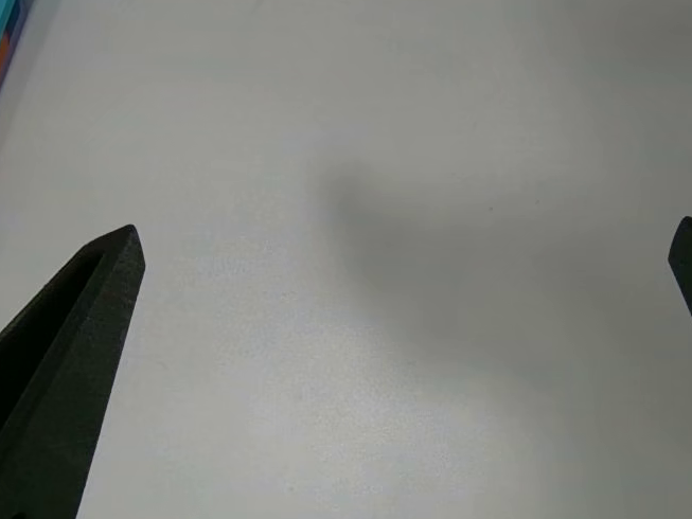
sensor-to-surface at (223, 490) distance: 0.22m
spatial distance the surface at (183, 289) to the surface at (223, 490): 0.07m
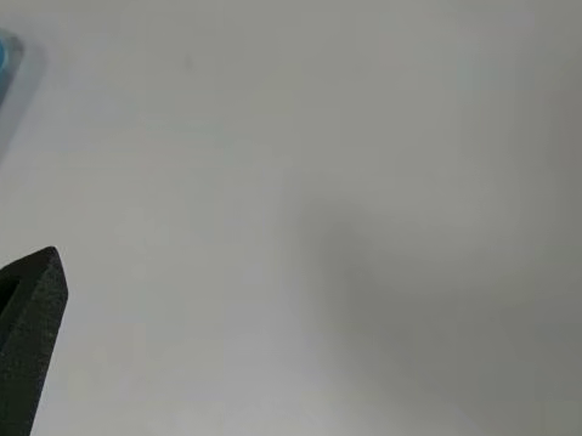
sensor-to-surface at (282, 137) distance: 0.26m
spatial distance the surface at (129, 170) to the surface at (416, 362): 0.11m
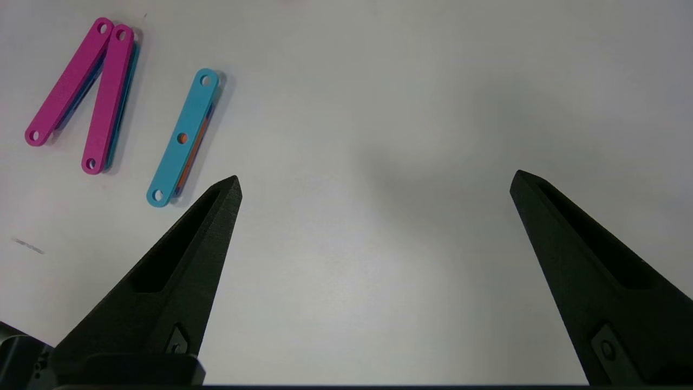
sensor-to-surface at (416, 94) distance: 0.27m
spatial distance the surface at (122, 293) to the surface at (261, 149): 0.22m
